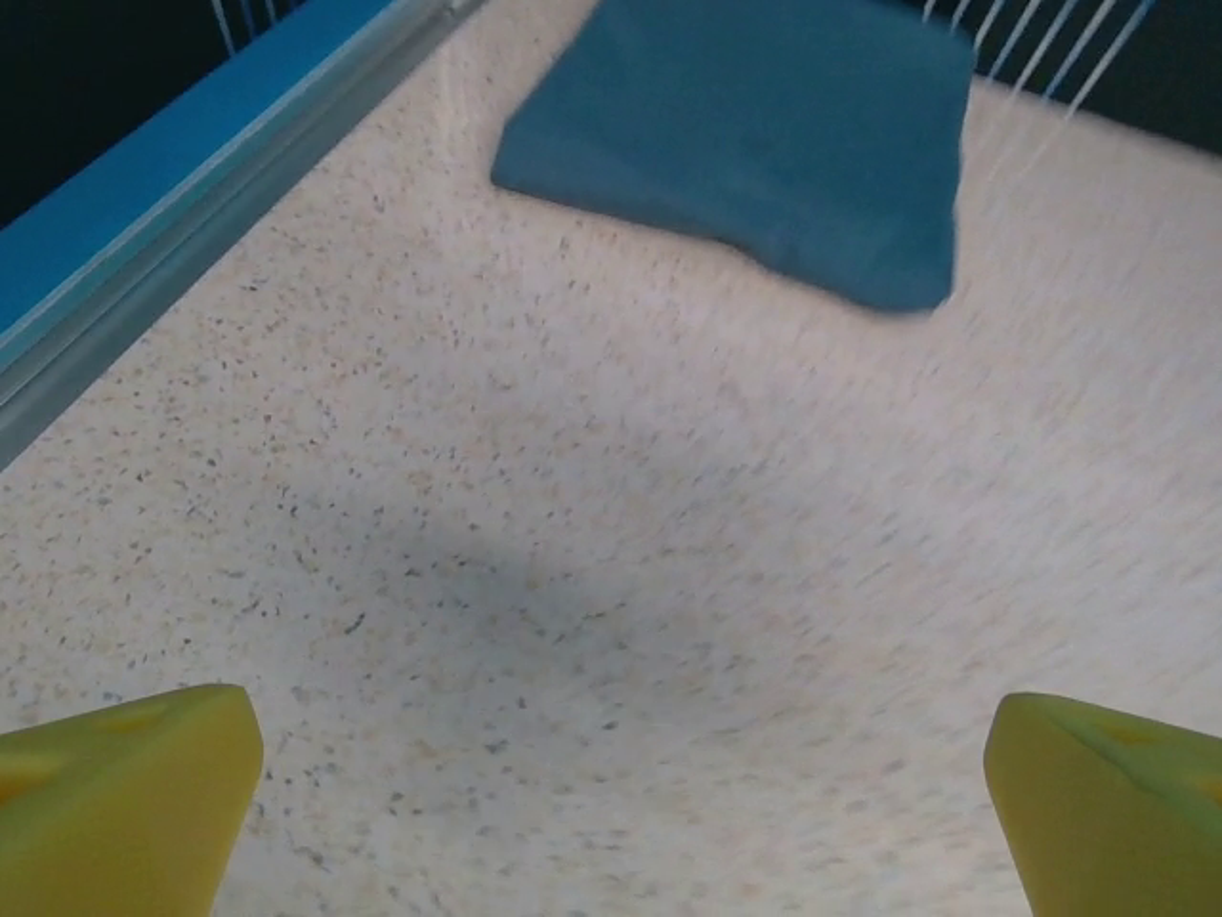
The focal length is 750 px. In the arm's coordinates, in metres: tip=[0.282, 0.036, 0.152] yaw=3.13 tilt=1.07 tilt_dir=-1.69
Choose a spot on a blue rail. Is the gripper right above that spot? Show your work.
Blue rail: pixel (172, 211)
Going straight down, the gripper lands at: (534, 852)
Gap right in the picture ≈ -0.178 m
Gap up in the picture ≈ 0.249 m
Picture right, in the arm's axes = (cos(yaw), sin(yaw)) = (cos(3.13), sin(3.13)) = (-1.000, 0.012)
Picture up, in the arm's axes = (-sin(yaw), cos(yaw)) = (-0.012, -1.000)
Move = gap right · picture right + gap up · picture up = -0.178 · (-1.000, 0.012) + 0.249 · (-0.012, -1.000) = (0.175, -0.251) m
New position = tip + move = (0.282, 0.036) + (0.175, -0.251) = (0.457, -0.215) m
Length of the move = √(0.175² + (-0.251)²) = 0.306 m
Lined up (within 0.02 m)? 0.306 ≥ 0.02, so no
